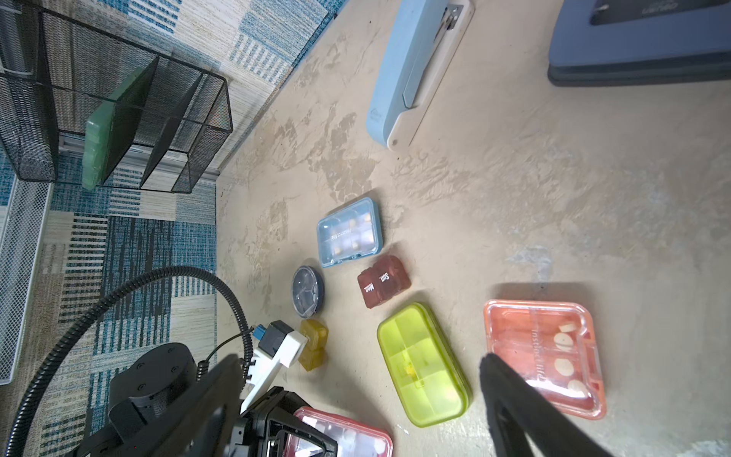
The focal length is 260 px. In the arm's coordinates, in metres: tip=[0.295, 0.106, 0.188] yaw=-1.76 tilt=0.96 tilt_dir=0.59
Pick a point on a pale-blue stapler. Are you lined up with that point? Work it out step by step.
Pale-blue stapler: at (415, 75)
Where the gripper would land if it went straight down: (506, 318)
Error right in the picture ≈ -0.059 m
Error up in the picture ≈ 0.220 m
Picture right, in the arm's axes = (cos(yaw), sin(yaw)) = (cos(-1.76), sin(-1.76)) = (-0.188, -0.982)
Picture up, in the arm's axes = (-sin(yaw), cos(yaw)) = (0.982, -0.188)
Move = error right * picture right + error up * picture up = -0.059 * (-0.188, -0.982) + 0.220 * (0.982, -0.188) = (0.227, 0.017) m
Goal = tip + move = (0.295, 0.106) + (0.227, 0.017) = (0.522, 0.123) m
Distance to move = sqrt(0.227^2 + 0.017^2) = 0.228 m
Lined up (within 0.02 m)? 0.228 >= 0.02, so no
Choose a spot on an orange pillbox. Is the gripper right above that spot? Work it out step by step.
Orange pillbox: at (543, 360)
Where the gripper would land if it went straight down: (506, 318)
Error right in the picture ≈ 0.023 m
Error up in the picture ≈ -0.025 m
Picture right, in the arm's axes = (cos(yaw), sin(yaw)) = (cos(-1.76), sin(-1.76)) = (-0.188, -0.982)
Picture up, in the arm's axes = (-sin(yaw), cos(yaw)) = (0.982, -0.188)
Move = error right * picture right + error up * picture up = 0.023 * (-0.188, -0.982) + (-0.025) * (0.982, -0.188) = (-0.029, -0.018) m
Goal = tip + move = (0.295, 0.106) + (-0.029, -0.018) = (0.266, 0.088) m
Distance to move = sqrt((-0.029)^2 + (-0.018)^2) = 0.034 m
Lined up (within 0.02 m)? 0.034 >= 0.02, so no
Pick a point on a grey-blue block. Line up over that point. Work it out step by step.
Grey-blue block: at (640, 43)
Where the gripper would land if it went straight down: (506, 318)
Error right in the picture ≈ 0.093 m
Error up in the picture ≈ 0.163 m
Picture right, in the arm's axes = (cos(yaw), sin(yaw)) = (cos(-1.76), sin(-1.76)) = (-0.188, -0.982)
Picture up, in the arm's axes = (-sin(yaw), cos(yaw)) = (0.982, -0.188)
Move = error right * picture right + error up * picture up = 0.093 * (-0.188, -0.982) + 0.163 * (0.982, -0.188) = (0.143, -0.122) m
Goal = tip + move = (0.295, 0.106) + (0.143, -0.122) = (0.438, -0.016) m
Distance to move = sqrt(0.143^2 + (-0.122)^2) = 0.188 m
Lined up to begin with (within 0.02 m)? 0.188 >= 0.02, so no
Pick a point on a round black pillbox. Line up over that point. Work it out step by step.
Round black pillbox: at (307, 291)
Where the gripper would land if it went straight down: (506, 318)
Error right in the picture ≈ -0.273 m
Error up in the picture ≈ 0.004 m
Picture right, in the arm's axes = (cos(yaw), sin(yaw)) = (cos(-1.76), sin(-1.76)) = (-0.188, -0.982)
Picture up, in the arm's axes = (-sin(yaw), cos(yaw)) = (0.982, -0.188)
Move = error right * picture right + error up * picture up = -0.273 * (-0.188, -0.982) + 0.004 * (0.982, -0.188) = (0.055, 0.267) m
Goal = tip + move = (0.295, 0.106) + (0.055, 0.267) = (0.350, 0.373) m
Distance to move = sqrt(0.055^2 + 0.267^2) = 0.273 m
Lined up to begin with (within 0.02 m)? 0.273 >= 0.02, so no
